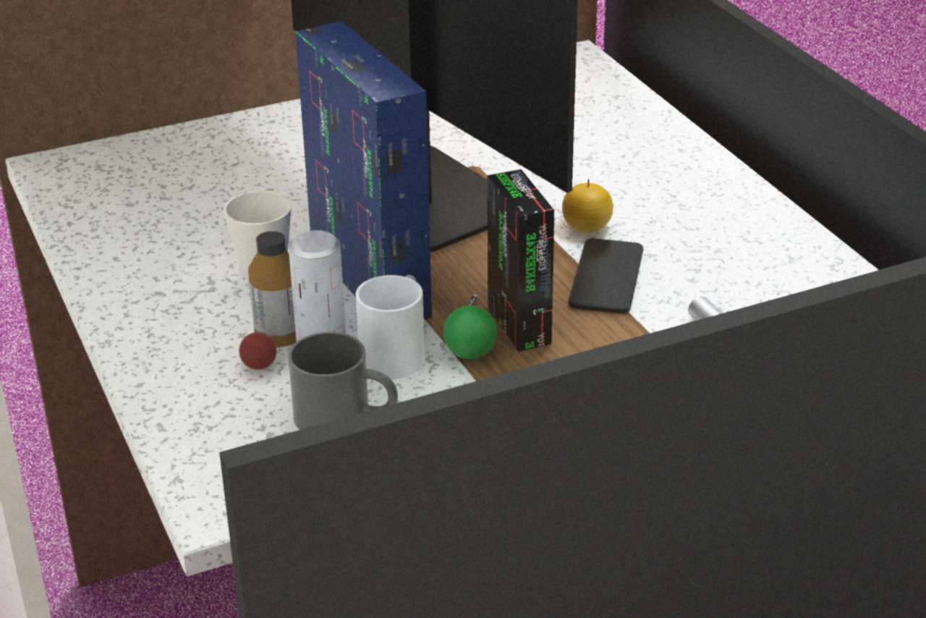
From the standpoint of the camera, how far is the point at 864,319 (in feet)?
4.240

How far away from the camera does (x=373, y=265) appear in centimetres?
173.3

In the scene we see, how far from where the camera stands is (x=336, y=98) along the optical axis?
1.695m

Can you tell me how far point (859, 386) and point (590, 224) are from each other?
614 millimetres

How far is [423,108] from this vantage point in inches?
64.31

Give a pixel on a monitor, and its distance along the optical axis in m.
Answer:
[476,86], 1.805 m

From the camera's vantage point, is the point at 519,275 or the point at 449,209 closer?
the point at 519,275

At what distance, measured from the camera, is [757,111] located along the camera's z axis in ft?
6.803

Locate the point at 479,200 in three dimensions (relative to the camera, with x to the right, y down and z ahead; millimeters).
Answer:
(20, -132, 1971)

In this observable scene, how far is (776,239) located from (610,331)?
0.283 m

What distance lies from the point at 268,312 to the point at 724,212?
59.4 centimetres

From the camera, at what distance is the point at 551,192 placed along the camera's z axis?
200.8 cm

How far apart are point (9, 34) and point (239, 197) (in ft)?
1.373

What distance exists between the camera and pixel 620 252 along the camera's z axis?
6.132 feet

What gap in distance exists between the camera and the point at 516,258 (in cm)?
166.2

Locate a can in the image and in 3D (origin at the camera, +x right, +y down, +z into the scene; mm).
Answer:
(317, 284), at (-150, -26, 1654)

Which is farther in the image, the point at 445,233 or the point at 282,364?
the point at 445,233

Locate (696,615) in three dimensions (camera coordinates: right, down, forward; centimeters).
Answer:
(20.2, 26.5, 139.6)

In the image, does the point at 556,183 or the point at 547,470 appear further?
the point at 556,183
